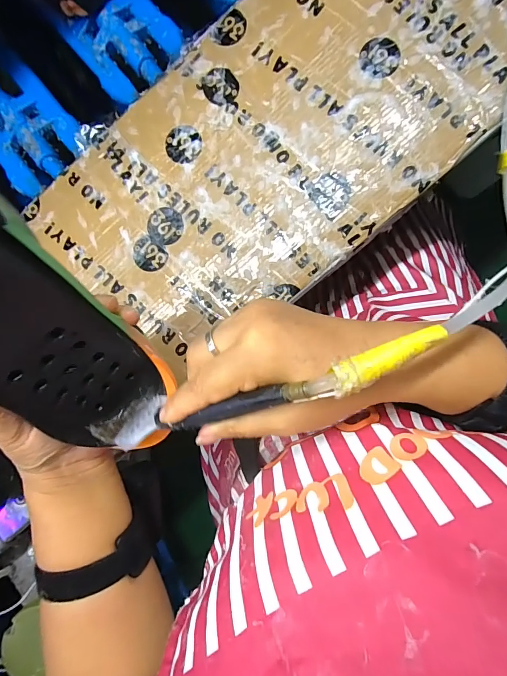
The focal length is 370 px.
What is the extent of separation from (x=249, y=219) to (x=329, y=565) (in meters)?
0.271

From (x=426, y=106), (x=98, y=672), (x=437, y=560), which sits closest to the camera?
(x=437, y=560)

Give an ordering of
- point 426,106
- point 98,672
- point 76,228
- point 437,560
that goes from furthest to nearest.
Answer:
point 76,228, point 426,106, point 98,672, point 437,560

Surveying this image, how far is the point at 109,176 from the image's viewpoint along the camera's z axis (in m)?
0.347

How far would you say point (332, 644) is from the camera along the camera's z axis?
143 millimetres

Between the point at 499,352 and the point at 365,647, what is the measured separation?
0.524 ft

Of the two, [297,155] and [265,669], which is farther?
[297,155]

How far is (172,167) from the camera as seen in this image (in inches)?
13.36

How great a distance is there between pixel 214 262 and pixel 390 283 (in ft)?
0.748

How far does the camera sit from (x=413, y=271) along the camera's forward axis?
43.5 cm

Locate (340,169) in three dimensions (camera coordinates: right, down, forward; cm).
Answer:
(7.6, -14.7, 32.1)

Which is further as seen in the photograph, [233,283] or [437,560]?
[233,283]

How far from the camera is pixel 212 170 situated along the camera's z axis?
0.335 meters

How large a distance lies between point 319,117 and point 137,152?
0.169 m

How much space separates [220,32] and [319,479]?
38.0 cm

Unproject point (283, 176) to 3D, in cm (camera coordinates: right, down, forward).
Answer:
(2.7, -14.3, 32.7)

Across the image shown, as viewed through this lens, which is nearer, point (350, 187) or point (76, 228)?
point (350, 187)

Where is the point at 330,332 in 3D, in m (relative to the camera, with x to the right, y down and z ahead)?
(0.039, -0.003, 0.188)

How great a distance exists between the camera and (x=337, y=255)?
32.4 centimetres

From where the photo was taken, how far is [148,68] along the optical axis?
37.6cm

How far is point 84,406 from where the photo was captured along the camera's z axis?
0.244 meters

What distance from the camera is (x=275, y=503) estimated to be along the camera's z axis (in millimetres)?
205

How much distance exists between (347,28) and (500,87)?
137 millimetres
